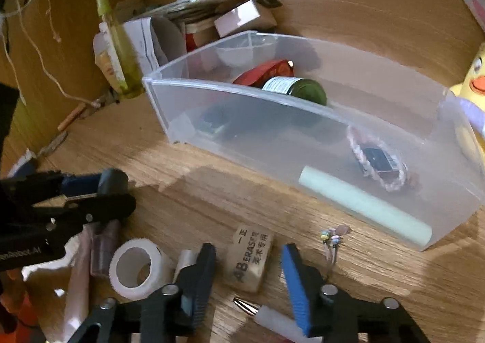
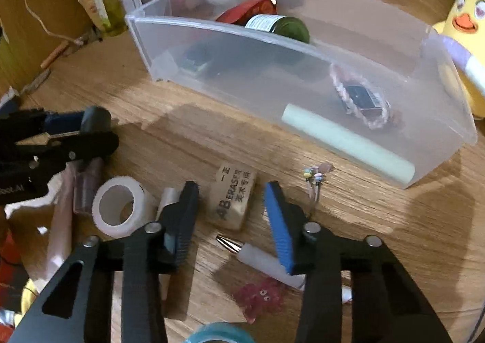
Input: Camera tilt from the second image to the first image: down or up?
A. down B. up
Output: B
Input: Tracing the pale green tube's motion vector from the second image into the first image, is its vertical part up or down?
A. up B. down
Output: B
